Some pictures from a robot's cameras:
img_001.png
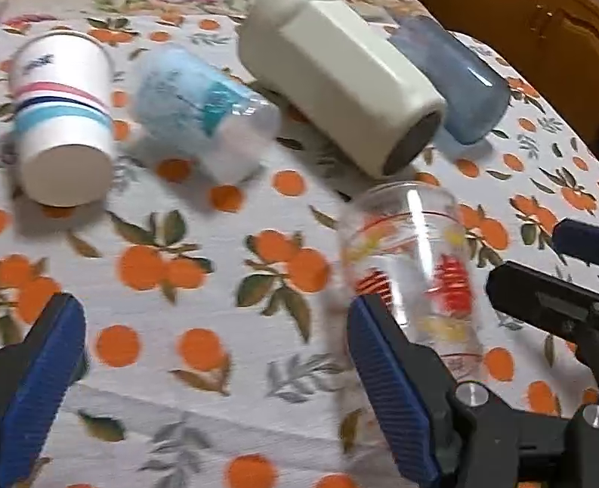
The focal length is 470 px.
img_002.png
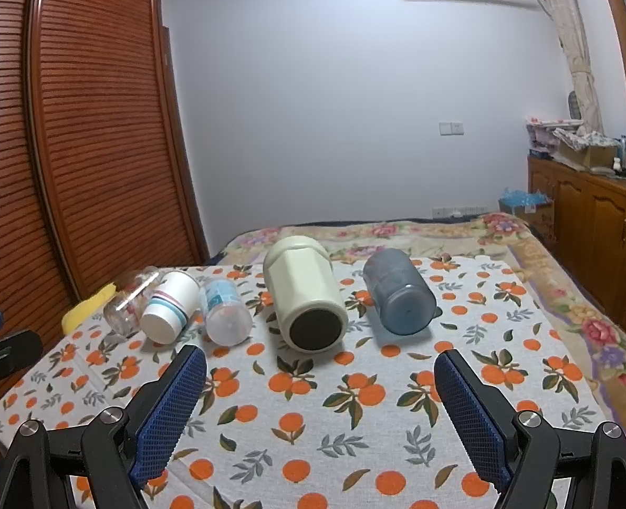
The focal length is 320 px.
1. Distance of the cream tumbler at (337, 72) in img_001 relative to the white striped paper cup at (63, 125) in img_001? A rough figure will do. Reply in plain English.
As the crow flies, the white striped paper cup at (63, 125) in img_001 to the cream tumbler at (337, 72) in img_001 is 158 mm.
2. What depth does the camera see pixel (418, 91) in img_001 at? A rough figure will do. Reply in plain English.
The estimated depth of pixel (418, 91) in img_001 from the camera is 256 mm.
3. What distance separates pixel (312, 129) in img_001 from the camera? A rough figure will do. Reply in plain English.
Measured from the camera, pixel (312, 129) in img_001 is 321 mm away.
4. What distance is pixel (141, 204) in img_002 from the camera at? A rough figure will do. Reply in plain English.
The distance from the camera to pixel (141, 204) in img_002 is 1110 mm.
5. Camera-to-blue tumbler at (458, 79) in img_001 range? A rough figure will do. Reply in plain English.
The z-distance from the camera to the blue tumbler at (458, 79) in img_001 is 320 mm.
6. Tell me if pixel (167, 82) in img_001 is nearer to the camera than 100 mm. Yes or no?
No
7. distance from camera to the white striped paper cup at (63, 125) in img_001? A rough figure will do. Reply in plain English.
The range from the camera to the white striped paper cup at (63, 125) in img_001 is 197 mm.
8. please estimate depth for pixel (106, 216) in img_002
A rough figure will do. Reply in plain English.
Pixel (106, 216) in img_002 sits 926 mm from the camera.
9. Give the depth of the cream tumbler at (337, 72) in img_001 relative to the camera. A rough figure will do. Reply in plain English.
The cream tumbler at (337, 72) in img_001 has a depth from the camera of 263 mm.
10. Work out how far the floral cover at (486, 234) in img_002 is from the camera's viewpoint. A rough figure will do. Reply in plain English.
From where the picture was taken, the floral cover at (486, 234) in img_002 is about 1220 mm away.
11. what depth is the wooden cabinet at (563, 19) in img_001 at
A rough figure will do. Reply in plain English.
The depth at the wooden cabinet at (563, 19) in img_001 is 1236 mm.
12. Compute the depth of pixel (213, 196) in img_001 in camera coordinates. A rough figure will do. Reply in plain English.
From where the picture was taken, pixel (213, 196) in img_001 is about 261 mm away.
